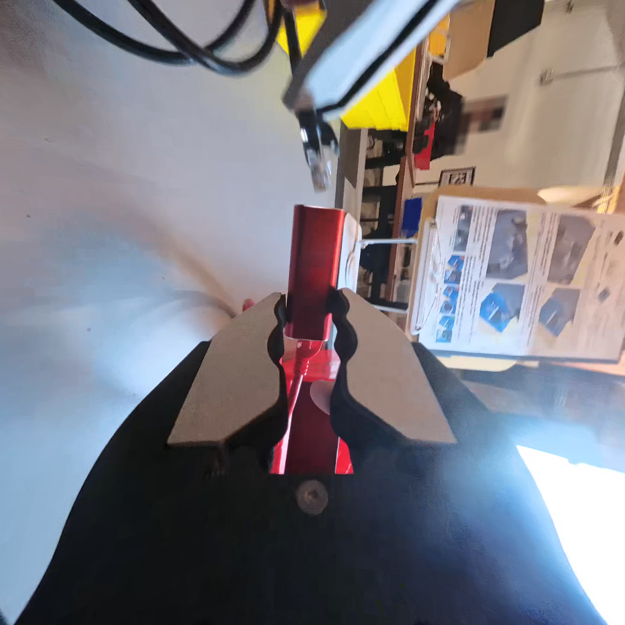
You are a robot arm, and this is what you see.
How far back from the lens is the spot at pixel x=300, y=245 in meters? Number only. 0.120
Nearer to camera: the spot at pixel x=582, y=34, or the spot at pixel x=179, y=64? spot at pixel x=179, y=64
How distant is the spot at pixel x=582, y=34 from the spot at pixel x=39, y=181 in meters? Number only. 5.818
